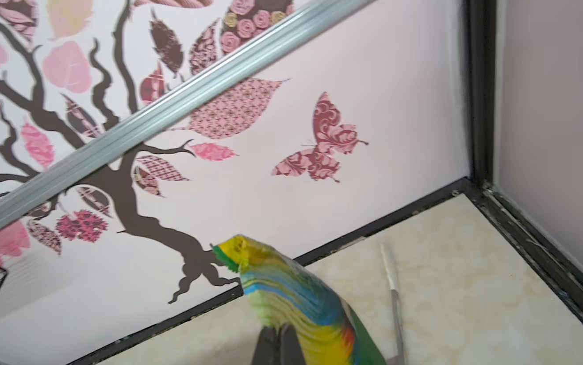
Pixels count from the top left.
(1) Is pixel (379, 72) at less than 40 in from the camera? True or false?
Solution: True
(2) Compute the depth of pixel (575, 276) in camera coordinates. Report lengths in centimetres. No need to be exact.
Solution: 49
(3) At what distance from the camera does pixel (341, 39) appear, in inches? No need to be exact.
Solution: 17
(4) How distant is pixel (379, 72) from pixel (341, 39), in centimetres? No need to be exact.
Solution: 9
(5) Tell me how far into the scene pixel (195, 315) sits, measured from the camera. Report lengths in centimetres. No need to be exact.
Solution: 70
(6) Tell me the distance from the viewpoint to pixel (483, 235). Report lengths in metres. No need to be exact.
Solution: 0.54
